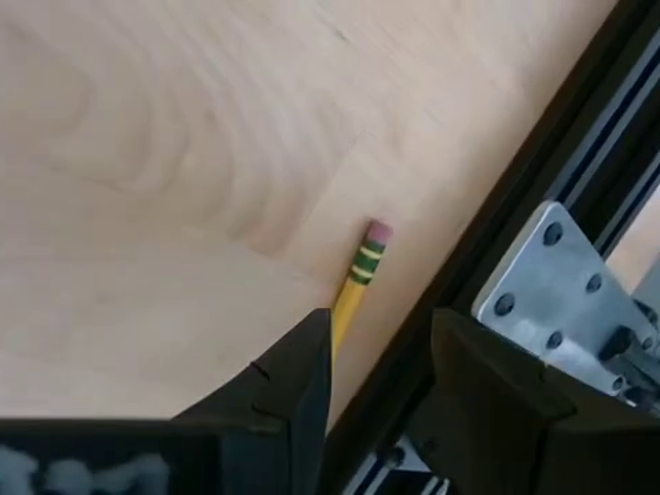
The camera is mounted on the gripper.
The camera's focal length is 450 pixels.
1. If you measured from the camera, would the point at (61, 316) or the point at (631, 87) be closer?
point at (61, 316)
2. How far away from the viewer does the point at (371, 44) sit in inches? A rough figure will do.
5
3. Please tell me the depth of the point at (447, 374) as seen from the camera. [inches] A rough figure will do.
4
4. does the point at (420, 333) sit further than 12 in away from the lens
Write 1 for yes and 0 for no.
0
